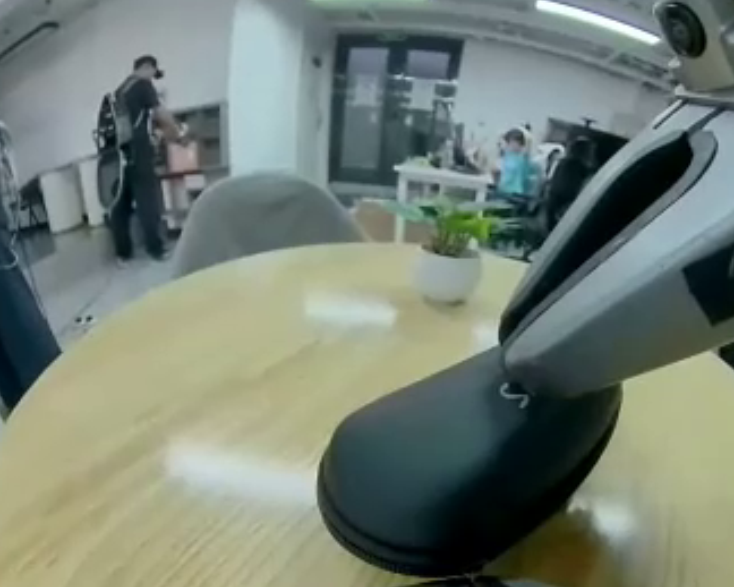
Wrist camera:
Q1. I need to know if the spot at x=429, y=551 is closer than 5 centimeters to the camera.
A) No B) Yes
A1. A)

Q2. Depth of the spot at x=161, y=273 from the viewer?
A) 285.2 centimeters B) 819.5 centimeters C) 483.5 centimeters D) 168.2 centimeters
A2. A)

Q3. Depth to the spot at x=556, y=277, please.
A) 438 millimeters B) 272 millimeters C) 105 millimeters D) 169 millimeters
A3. C)

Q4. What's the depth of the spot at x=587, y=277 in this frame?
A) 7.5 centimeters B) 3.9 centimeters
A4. A)

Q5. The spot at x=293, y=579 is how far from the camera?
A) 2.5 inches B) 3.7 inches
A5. B)

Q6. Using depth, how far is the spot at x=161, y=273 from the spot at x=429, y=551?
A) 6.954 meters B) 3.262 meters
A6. B)

